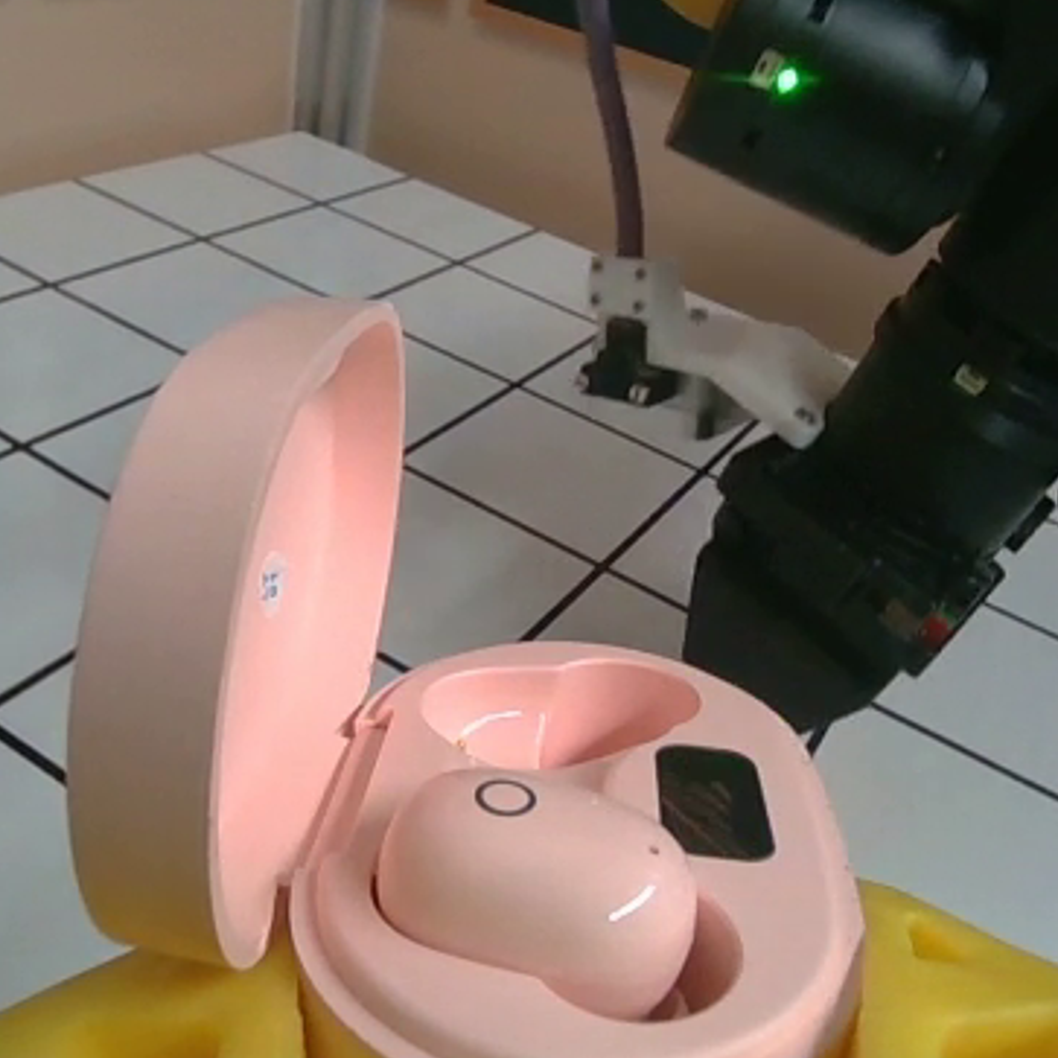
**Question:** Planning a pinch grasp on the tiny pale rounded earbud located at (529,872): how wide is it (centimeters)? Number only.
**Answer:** 1.3

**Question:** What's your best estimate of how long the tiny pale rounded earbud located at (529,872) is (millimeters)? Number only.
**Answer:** 20

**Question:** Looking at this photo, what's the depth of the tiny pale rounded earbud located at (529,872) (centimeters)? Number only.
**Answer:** 7.1

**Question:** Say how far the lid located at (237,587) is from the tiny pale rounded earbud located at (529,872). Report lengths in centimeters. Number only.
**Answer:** 2.6

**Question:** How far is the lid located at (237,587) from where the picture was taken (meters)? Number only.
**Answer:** 0.059

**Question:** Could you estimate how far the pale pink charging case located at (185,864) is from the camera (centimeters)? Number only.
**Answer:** 6.3

